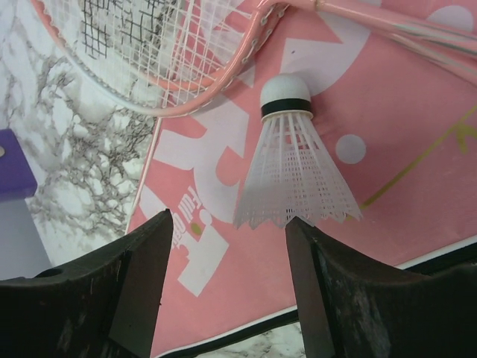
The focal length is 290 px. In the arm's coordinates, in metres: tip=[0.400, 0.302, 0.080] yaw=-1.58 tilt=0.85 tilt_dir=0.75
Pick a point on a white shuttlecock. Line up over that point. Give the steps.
White shuttlecock: pixel (294, 180)
Where the gripper would land: (276, 193)
Error right in the picture ~ 0.027 m
Error up in the picture ~ 0.020 m
Picture right, in the arm's axes = (cos(yaw), sin(yaw)) = (cos(-1.58), sin(-1.58)) = (-0.009, -1.000)
Picture up, in the arm's axes = (-sin(yaw), cos(yaw)) = (1.000, -0.009)
Move = error right * picture right + error up * picture up = 0.027 * (-0.009, -1.000) + 0.020 * (1.000, -0.009) = (0.020, -0.027) m
Goal = tip + move = (0.400, 0.302) + (0.020, -0.027) = (0.420, 0.275) m
Distance to move = sqrt(0.020**2 + (-0.027)**2) = 0.034 m
Lined up before the move (within 0.02 m)? 0.034 >= 0.02, so no
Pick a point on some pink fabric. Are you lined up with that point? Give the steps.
Pink fabric: pixel (378, 93)
Where the gripper would land: (276, 193)
Error right in the picture ~ 0.052 m
Error up in the picture ~ 0.060 m
Picture right, in the arm's axes = (cos(yaw), sin(yaw)) = (cos(-1.58), sin(-1.58)) = (-0.009, -1.000)
Picture up, in the arm's axes = (-sin(yaw), cos(yaw)) = (1.000, -0.009)
Move = error right * picture right + error up * picture up = 0.052 * (-0.009, -1.000) + 0.060 * (1.000, -0.009) = (0.060, -0.053) m
Goal = tip + move = (0.400, 0.302) + (0.060, -0.053) = (0.460, 0.249) m
Distance to move = sqrt(0.060**2 + (-0.053)**2) = 0.080 m
Lined up (within 0.02 m)? 0.080 >= 0.02, so no
